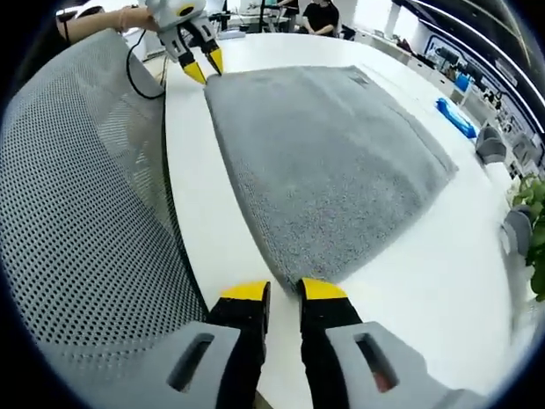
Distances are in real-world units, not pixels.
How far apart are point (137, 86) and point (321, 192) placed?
34.4cm

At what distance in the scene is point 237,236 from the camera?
0.464 ft

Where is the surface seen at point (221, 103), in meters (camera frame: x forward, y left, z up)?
(0.229, 0.073, 0.142)

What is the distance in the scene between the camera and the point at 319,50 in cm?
43.5

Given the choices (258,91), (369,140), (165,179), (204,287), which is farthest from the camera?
(258,91)

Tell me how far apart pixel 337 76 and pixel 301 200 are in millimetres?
329

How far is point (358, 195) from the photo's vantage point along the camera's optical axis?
16.4cm

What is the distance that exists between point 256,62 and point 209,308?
439 mm

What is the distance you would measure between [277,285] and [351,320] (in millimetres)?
69

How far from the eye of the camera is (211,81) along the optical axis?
0.27m

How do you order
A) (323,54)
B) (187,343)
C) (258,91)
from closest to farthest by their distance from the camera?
1. (187,343)
2. (258,91)
3. (323,54)

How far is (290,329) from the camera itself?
0.11m

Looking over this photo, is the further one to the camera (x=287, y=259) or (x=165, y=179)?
(x=165, y=179)

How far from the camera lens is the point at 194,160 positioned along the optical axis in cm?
17.6

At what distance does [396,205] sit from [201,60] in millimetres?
520

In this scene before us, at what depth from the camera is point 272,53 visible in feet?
1.22

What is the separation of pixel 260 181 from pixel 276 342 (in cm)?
13.4

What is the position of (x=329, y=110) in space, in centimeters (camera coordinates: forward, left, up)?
(23.1, -8.0, 13.3)

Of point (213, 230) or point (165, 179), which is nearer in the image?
point (213, 230)

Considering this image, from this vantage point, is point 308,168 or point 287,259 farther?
point 308,168

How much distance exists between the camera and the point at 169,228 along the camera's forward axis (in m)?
0.14

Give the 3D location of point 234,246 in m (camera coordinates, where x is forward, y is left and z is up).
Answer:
(0.137, 0.029, -0.032)

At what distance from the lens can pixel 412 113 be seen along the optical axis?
276 mm
